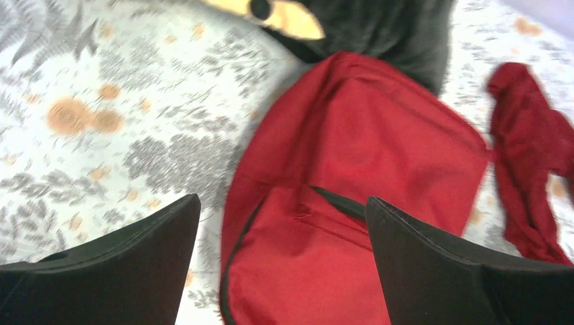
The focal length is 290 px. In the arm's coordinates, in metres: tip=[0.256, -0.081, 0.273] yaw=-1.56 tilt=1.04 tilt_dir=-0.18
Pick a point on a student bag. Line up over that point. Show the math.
Student bag: pixel (352, 170)
Spot straight below the gripper: (233, 204)
Gap right in the picture: about 0.122 m
Gap up in the picture: about 0.037 m
Picture right, in the arm's axes = (cos(yaw), sin(yaw)) = (cos(-1.56), sin(-1.56)) = (0.011, -1.000)
Picture up, in the arm's axes = (-sin(yaw), cos(yaw)) = (1.000, 0.011)
Move = gap right * picture right + gap up * picture up = 0.122 * (0.011, -1.000) + 0.037 * (1.000, 0.011) = (0.038, -0.122) m
Target = tip + move = (0.256, -0.081) + (0.038, -0.122) = (0.294, -0.203) m
Distance to move = sqrt(0.038^2 + (-0.122)^2) = 0.128 m
Lined up before moving (within 0.02 m)? 0.128 >= 0.02, so no
